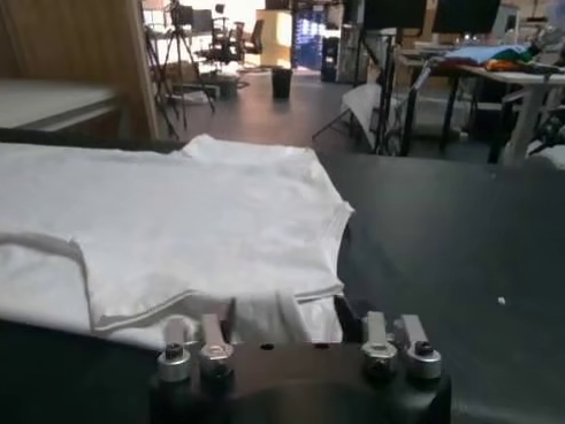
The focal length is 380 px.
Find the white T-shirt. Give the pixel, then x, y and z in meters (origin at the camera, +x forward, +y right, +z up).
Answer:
(129, 218), at (0.352, -0.145, -0.006)

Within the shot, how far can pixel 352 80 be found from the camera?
20.331ft

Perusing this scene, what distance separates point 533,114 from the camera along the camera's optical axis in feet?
4.62

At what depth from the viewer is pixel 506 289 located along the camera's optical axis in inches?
11.89

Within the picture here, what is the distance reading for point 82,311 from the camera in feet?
0.82

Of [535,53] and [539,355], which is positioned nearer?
[539,355]

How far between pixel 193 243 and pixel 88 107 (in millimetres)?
914

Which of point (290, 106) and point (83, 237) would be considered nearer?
point (83, 237)

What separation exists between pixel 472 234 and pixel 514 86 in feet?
6.33

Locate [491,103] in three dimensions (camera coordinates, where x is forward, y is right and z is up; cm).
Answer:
(354.6, 192.1, 99.7)

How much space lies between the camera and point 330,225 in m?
0.34

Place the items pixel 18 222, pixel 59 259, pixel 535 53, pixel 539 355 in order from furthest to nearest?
1. pixel 535 53
2. pixel 18 222
3. pixel 59 259
4. pixel 539 355

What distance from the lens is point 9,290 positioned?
0.873 feet

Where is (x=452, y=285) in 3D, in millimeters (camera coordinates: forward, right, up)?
(307, 136, -59)

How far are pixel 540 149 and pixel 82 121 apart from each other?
1839 mm

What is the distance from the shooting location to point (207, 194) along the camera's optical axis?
0.40 m

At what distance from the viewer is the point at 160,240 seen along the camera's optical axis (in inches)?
12.62

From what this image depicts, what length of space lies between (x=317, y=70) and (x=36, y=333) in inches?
265.18
